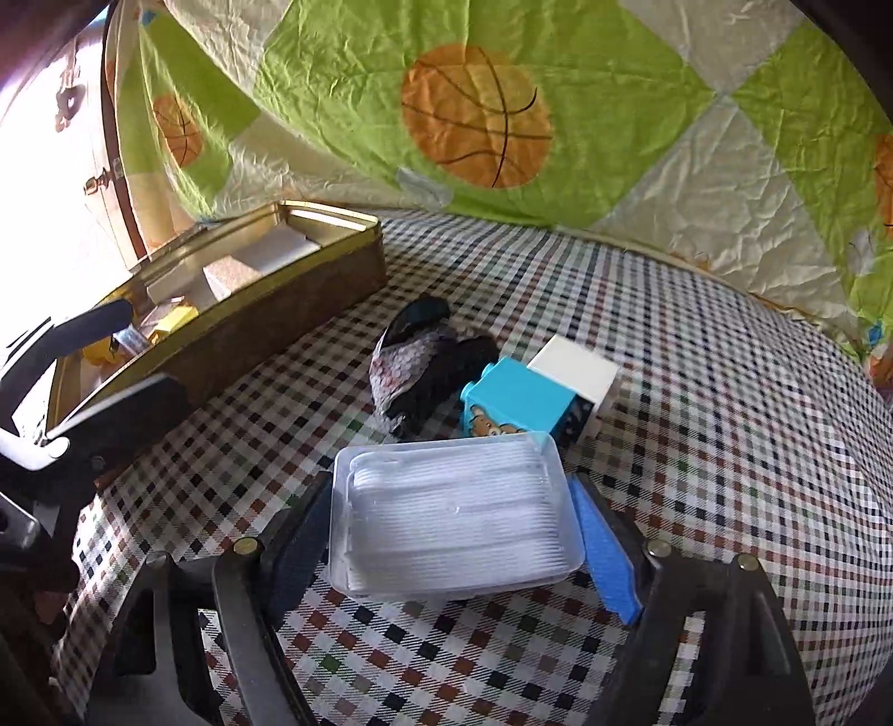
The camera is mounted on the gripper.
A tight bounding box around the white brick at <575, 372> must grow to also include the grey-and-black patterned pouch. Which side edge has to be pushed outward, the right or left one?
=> left
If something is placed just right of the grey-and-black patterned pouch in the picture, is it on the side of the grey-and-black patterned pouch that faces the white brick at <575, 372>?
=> yes
